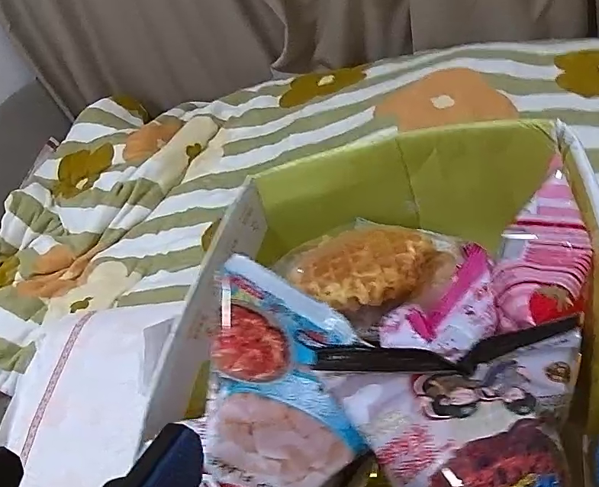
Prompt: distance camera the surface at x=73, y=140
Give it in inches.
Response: 56.2 inches

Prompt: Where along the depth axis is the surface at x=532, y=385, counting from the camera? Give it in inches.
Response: 5.7 inches

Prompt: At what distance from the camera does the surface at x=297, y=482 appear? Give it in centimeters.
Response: 18.2 centimeters

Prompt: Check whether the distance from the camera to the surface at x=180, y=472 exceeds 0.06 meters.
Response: yes

